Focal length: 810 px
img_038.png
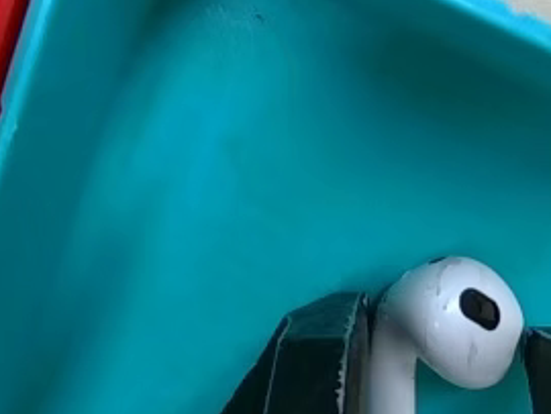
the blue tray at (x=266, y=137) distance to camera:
9.8 cm
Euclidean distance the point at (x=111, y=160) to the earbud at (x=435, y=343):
4.3 cm
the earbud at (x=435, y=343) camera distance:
8.9 cm
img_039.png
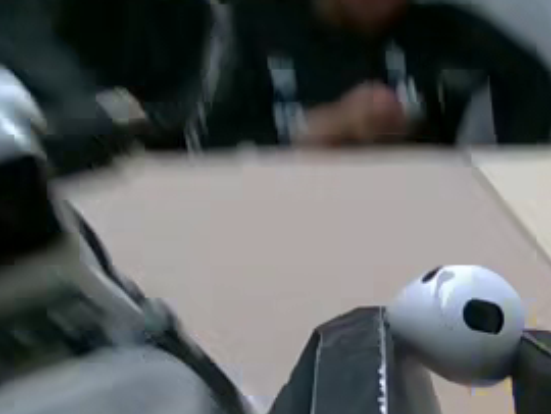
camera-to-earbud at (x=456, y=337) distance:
9.0 cm
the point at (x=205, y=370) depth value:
20.8 cm
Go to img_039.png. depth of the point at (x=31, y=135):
20.0 cm
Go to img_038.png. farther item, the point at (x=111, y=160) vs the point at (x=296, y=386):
The point at (x=111, y=160)
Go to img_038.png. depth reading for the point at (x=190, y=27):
9.5 cm
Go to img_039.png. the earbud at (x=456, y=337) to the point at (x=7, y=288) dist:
15.5 cm
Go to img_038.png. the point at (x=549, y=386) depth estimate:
8.6 cm
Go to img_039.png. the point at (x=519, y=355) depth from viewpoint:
8.8 cm
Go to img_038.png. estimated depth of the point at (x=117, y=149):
9.7 cm
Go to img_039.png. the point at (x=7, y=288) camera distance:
21.7 cm
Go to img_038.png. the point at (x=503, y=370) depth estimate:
9.1 cm
